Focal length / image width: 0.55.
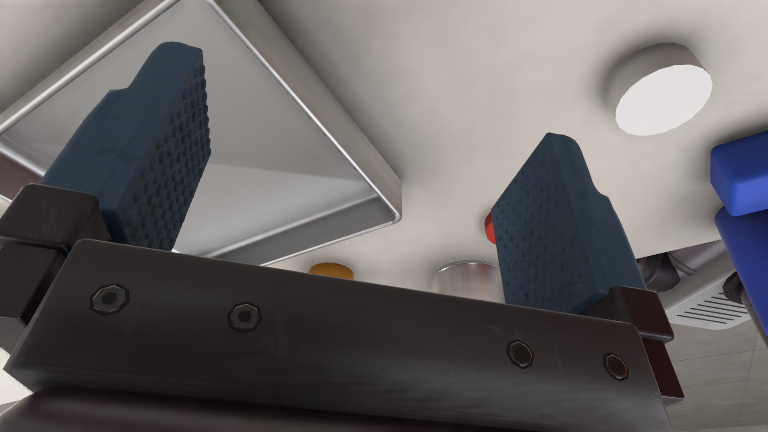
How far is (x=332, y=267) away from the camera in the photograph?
13.75 inches

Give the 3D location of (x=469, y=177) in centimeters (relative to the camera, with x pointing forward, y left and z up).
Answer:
(26.9, -5.4, 2.4)

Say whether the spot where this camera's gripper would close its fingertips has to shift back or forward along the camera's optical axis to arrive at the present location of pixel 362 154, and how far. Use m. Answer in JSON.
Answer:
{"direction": "forward", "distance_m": 0.100}

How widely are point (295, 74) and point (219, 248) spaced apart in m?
0.19

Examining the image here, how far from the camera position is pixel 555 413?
0.212 ft

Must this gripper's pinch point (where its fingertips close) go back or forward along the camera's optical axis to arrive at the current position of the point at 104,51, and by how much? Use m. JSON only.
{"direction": "forward", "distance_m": 0.045}

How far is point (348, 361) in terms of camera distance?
6.1cm

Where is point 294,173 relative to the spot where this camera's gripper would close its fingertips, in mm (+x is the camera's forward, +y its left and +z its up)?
(135, 52, 4)

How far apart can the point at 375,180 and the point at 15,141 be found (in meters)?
0.21

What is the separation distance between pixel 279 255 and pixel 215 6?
0.17 m

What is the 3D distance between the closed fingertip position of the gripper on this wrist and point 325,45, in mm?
96

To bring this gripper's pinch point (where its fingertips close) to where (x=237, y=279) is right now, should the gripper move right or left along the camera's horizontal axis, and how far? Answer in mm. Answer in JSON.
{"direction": "left", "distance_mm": 18}

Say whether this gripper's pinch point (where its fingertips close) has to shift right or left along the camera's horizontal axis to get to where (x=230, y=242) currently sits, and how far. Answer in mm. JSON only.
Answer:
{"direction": "left", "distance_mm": 113}

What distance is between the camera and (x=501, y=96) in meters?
0.22

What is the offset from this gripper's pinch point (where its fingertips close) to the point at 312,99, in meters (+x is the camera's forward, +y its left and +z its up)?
(0.070, 0.030, 0.032)

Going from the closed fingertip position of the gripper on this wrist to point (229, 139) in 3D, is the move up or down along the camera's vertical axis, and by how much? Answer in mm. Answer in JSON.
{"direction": "up", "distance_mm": 22}

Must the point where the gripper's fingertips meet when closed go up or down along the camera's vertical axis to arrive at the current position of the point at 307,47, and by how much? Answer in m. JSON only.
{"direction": "up", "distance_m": 0.058}

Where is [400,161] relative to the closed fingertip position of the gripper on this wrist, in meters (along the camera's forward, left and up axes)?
(0.130, -0.014, 0.011)

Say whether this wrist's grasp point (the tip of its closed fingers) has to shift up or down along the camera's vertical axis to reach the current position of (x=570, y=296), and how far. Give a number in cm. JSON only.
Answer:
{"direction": "down", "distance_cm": 4.1}

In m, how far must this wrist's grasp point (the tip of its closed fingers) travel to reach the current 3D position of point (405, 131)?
0.12
